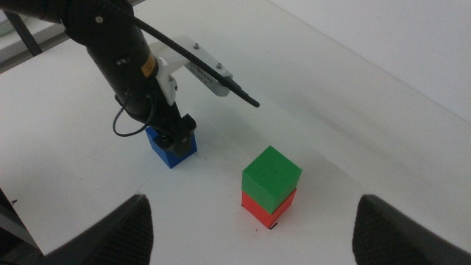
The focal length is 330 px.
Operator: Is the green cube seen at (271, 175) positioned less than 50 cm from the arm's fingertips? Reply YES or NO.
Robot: YES
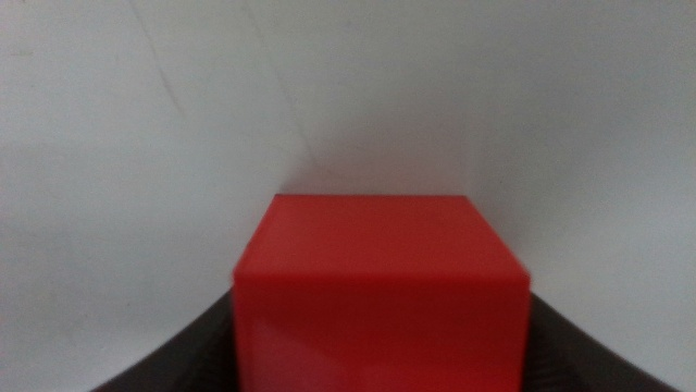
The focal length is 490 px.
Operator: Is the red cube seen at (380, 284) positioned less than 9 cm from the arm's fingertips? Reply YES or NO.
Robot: YES
